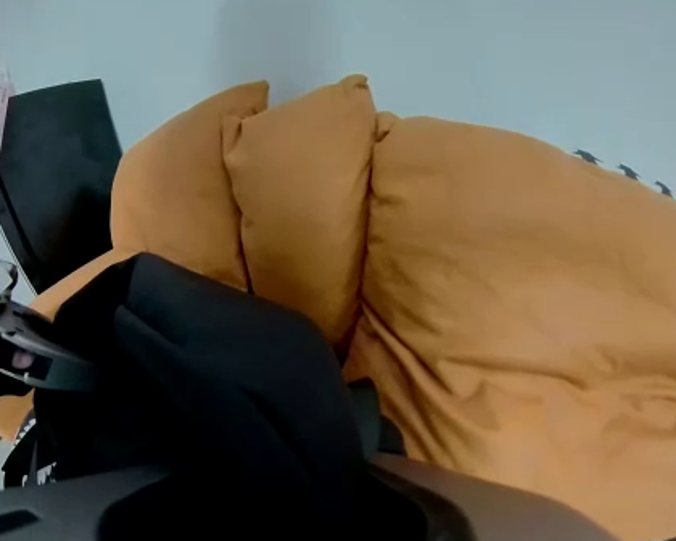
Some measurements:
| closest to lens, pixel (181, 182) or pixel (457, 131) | Pixel (457, 131). |
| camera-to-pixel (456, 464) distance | 136 millimeters. |
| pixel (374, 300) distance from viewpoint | 237 millimeters. |
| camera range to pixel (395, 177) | 222 millimeters. |
